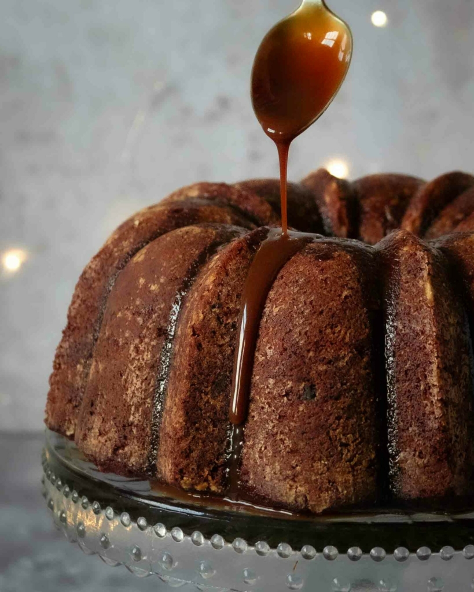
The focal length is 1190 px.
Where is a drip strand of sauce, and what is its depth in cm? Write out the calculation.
Pixel: (254, 307)
Edges: (231, 421), (279, 229)
Span in the image = √((279 − 231)² + (421 − 229)²) = 198 px
Real span ≈ 6.7 cm
Distance from the camera = focal length × real span ÷ span in the image = 1190 × 6.7 ÷ 198 = 40.3 cm
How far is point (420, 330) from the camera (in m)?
0.40
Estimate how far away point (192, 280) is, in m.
0.43
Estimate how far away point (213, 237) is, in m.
0.44
